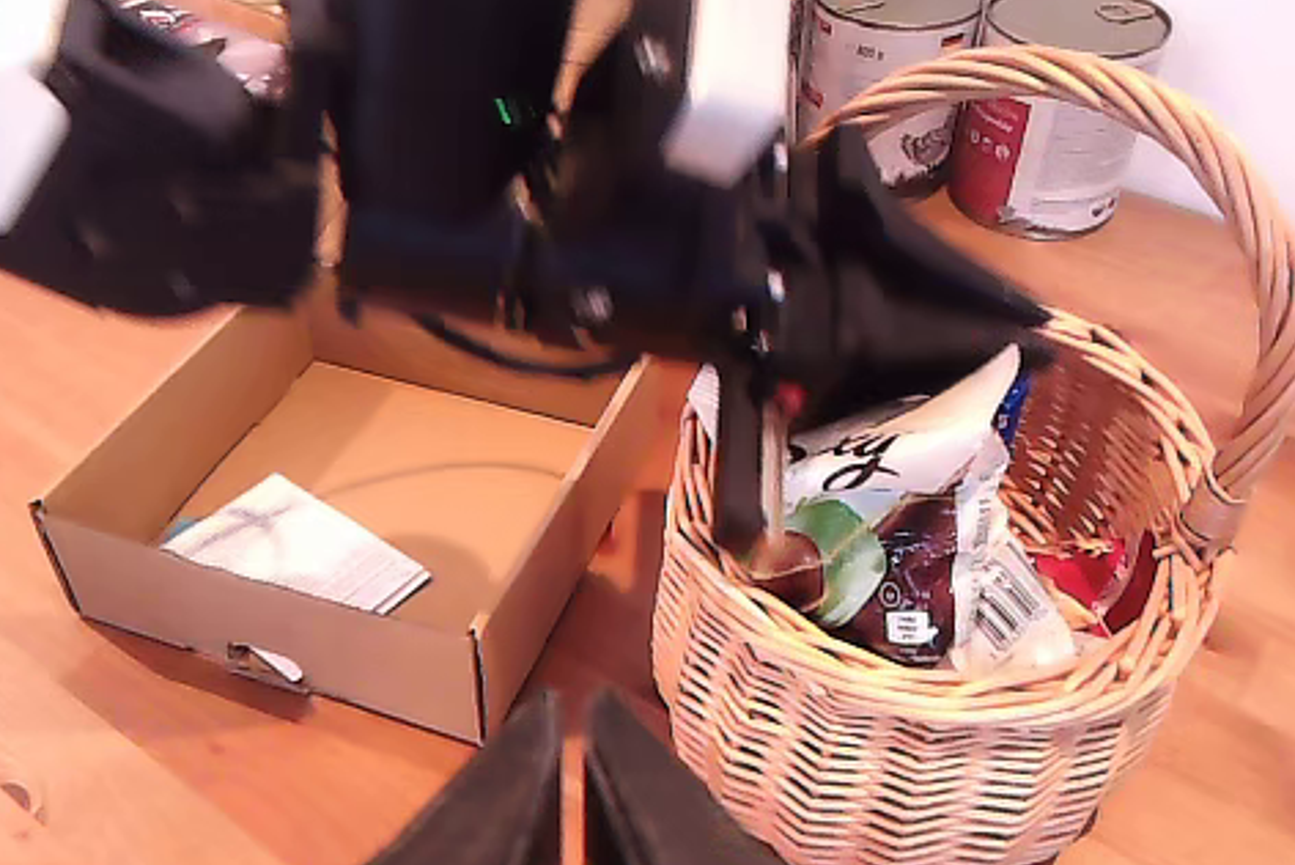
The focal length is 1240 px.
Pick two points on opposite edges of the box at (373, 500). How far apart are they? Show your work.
True size ≈ 20.9 cm
Endpoints: (116, 426), (585, 561)
Apparent size = √((585 - 116)² + (561 - 426)²) = 488 px
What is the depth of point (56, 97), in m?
0.282
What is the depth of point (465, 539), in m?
0.567
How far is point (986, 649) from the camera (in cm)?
37.5
